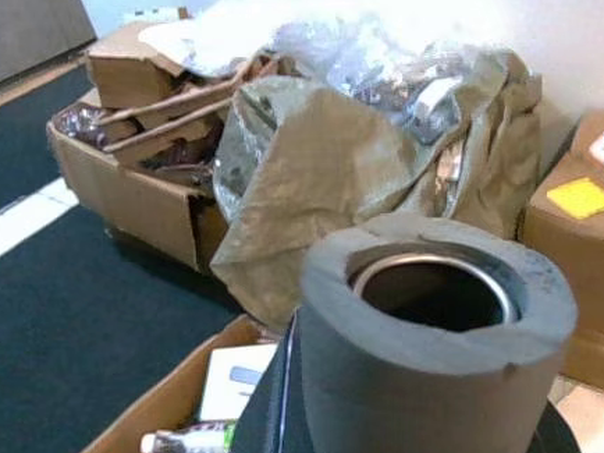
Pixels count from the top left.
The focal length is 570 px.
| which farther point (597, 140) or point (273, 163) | point (597, 140) |
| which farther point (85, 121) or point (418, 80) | point (85, 121) |
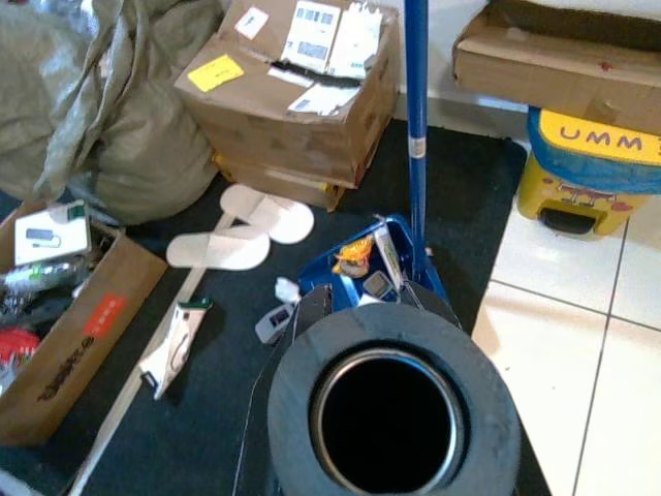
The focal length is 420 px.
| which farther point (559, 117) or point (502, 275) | point (502, 275) |
